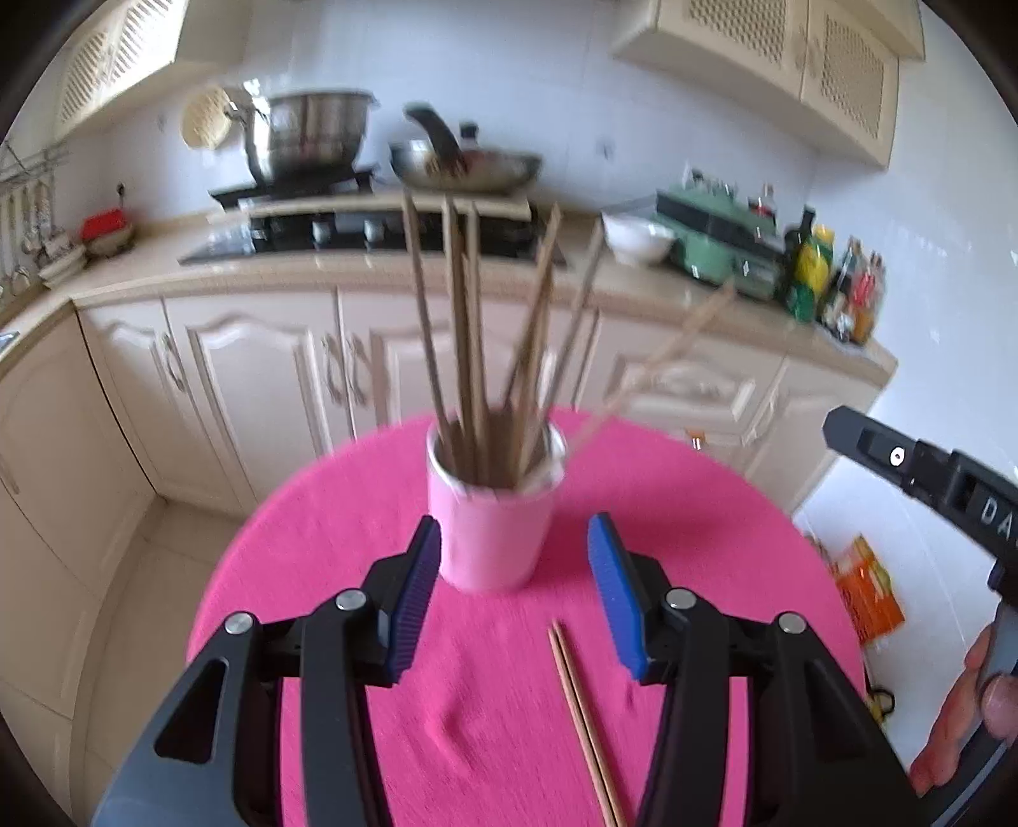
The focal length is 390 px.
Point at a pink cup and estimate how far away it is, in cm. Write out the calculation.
Position in the image: (493, 529)
Opposite edges: (430, 510), (553, 506)
Size in the image = √((553 − 430)² + (510 − 506)²) = 123 px
Physical size ≈ 7.2 cm
Distance = focal length × physical size / size in the image = 390 × 7.2 / 123 = 22.8 cm
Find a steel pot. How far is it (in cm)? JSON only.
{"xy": [312, 133], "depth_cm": 51.9}
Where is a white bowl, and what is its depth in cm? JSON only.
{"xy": [637, 242], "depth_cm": 65.7}
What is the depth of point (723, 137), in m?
0.782
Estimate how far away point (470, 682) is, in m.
0.209
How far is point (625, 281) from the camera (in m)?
0.608
